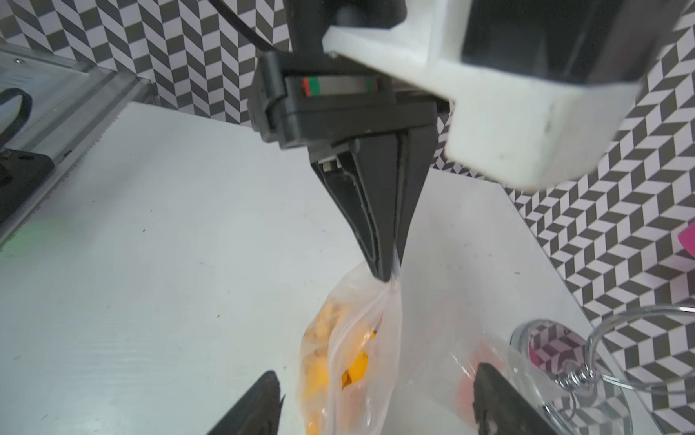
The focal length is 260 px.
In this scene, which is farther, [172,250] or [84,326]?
[172,250]

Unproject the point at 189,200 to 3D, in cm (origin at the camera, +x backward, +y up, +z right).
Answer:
(-39.8, 2.2, -23.4)

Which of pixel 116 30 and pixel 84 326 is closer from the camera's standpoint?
pixel 84 326

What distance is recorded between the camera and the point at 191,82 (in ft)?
1.780

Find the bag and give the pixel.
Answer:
[348,367]

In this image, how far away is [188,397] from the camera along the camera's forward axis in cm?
26.1

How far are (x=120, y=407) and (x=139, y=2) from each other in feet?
1.816

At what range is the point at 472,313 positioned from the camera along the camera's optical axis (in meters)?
0.417

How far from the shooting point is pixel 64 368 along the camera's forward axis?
249 millimetres

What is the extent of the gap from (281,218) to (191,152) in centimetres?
19.6

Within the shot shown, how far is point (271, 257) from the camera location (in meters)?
0.374

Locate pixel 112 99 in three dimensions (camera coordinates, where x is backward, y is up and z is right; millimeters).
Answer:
(-476, 189, -406)

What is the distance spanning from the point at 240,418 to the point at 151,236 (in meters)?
0.365

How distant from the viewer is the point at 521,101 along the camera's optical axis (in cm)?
5.6

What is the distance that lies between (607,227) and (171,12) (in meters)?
0.858

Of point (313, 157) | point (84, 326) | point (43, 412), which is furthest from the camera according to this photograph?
point (84, 326)

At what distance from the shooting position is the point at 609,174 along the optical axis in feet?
1.546

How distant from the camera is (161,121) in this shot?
0.481 meters
